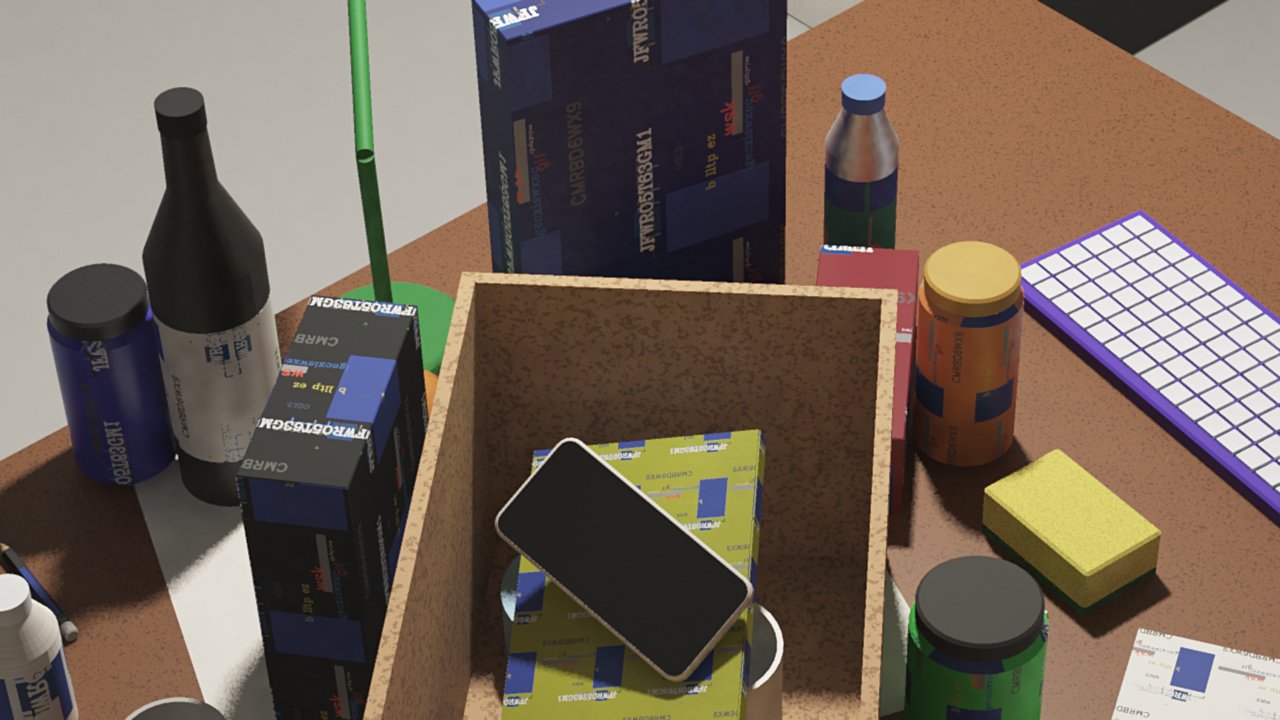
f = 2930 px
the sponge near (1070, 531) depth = 6.0 feet.
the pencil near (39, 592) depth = 6.1 feet.
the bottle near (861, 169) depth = 6.6 feet.
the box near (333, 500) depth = 5.4 feet.
